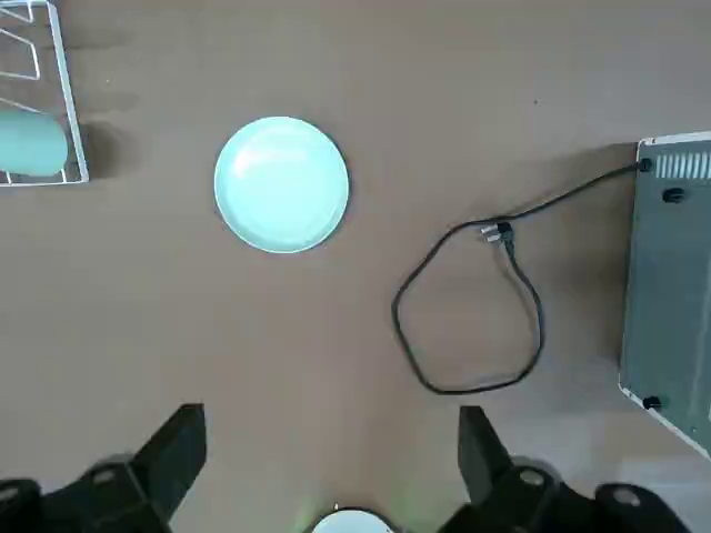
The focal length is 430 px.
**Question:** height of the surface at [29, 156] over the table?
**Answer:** It's 5.4 in up.

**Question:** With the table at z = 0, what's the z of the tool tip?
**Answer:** The drop is 19.0 in.

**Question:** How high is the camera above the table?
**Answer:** The camera is at 24.5 in.

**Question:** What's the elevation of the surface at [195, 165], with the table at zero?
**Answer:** It's 0.0 in up.

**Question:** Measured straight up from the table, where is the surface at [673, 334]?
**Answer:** It's 4.7 in up.

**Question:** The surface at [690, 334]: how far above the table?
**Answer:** Its height is 5.8 in.

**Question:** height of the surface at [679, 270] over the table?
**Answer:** It's 4.6 in up.

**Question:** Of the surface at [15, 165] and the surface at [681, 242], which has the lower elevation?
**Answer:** It's the surface at [681, 242].

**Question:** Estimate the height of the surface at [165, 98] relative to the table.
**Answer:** Its height is 0.0 in.

